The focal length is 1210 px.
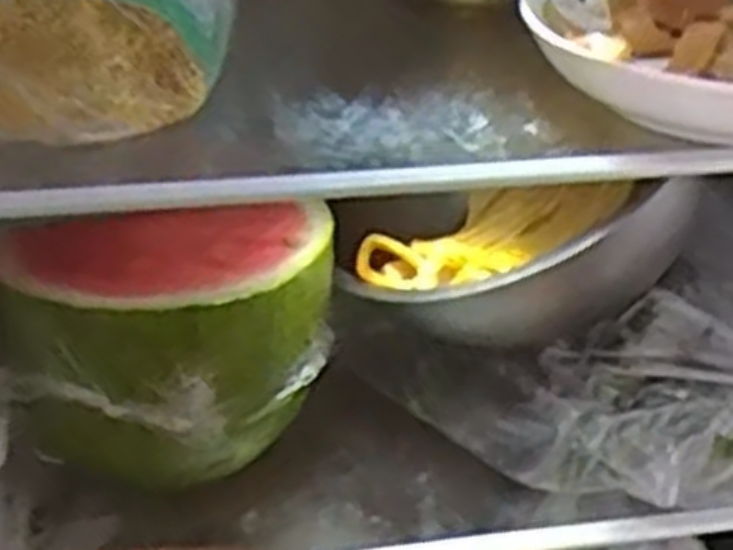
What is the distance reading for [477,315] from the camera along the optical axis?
1.915 feet

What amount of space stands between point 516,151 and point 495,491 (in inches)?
8.17

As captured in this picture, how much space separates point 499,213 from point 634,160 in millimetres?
152

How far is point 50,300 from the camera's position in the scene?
516 mm

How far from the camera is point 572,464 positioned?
58.8cm

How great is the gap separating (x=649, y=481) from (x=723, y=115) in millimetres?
188

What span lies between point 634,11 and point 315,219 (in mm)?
176

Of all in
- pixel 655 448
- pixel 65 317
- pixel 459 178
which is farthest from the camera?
pixel 655 448

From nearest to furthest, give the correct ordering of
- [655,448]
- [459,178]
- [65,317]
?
[459,178] < [65,317] < [655,448]

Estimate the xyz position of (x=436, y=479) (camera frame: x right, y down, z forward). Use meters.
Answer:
(0.036, 0.104, 0.617)

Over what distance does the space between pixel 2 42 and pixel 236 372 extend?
6.66 inches

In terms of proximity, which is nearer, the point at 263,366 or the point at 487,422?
the point at 263,366

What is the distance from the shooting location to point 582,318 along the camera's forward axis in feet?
1.973

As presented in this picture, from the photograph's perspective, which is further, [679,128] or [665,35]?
[665,35]

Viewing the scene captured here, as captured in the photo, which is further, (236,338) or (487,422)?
(487,422)

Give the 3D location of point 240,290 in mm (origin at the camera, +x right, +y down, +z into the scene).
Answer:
(-55, 7, 531)

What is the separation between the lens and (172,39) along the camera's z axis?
0.483 metres

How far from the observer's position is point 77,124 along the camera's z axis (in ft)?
1.568

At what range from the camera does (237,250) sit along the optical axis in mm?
553

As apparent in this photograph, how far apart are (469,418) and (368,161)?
19.3 cm

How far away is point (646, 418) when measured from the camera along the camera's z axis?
0.574 meters

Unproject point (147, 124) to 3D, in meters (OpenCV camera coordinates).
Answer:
(-0.088, -0.060, 0.484)

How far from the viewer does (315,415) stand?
72.7cm
